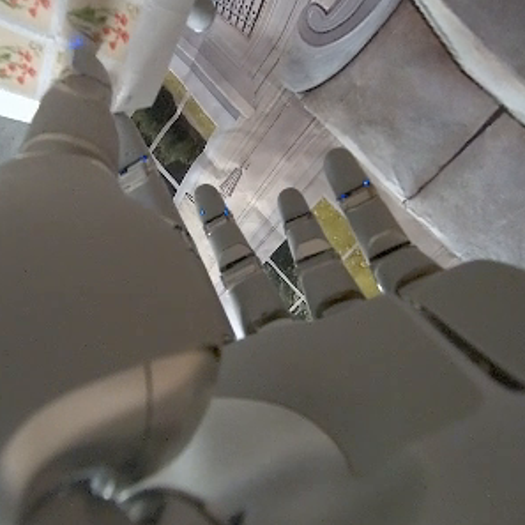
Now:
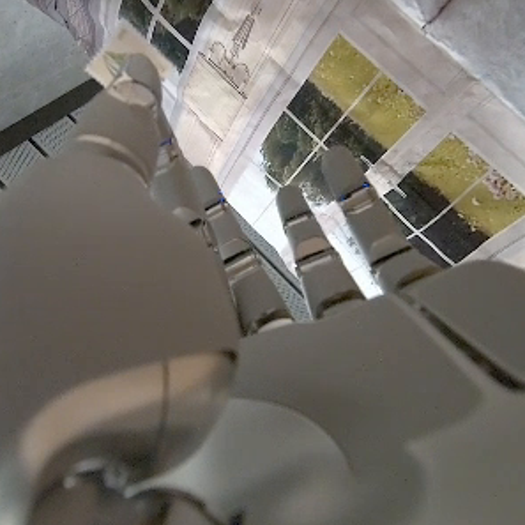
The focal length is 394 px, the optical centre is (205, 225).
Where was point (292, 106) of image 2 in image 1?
[275, 257]
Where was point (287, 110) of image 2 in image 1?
[269, 260]
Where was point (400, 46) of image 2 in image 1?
hidden
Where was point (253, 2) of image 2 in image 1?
[242, 157]
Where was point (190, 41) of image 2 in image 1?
[178, 181]
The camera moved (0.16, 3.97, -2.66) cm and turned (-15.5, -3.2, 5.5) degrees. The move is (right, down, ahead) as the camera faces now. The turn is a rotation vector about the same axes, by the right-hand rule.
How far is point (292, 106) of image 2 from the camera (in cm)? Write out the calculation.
In image 1: (275, 257)
Lens distortion: small, but non-square pixels can throw off triangulation
Depth: about 59.2 cm
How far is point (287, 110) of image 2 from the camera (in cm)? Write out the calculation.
In image 1: (269, 260)
Lens distortion: small, but non-square pixels can throw off triangulation
Depth: about 59.9 cm
